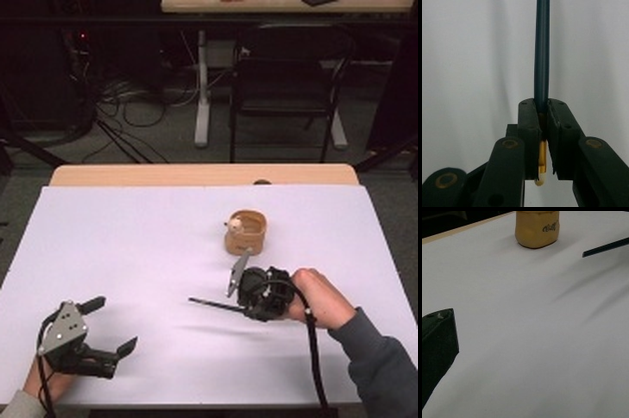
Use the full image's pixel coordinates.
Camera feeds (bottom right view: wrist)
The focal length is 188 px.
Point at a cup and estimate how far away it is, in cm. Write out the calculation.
Location: (537, 228)
Edges: (515, 230), (558, 230)
Size in the image = 558 - 515 = 43 px
Physical size ≈ 7.8 cm
Distance from the camera = focal length × physical size / size in the image = 188 × 7.8 / 43 = 34.1 cm
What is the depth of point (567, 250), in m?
0.34
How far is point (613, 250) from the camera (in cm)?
32.9
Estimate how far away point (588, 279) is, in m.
0.26
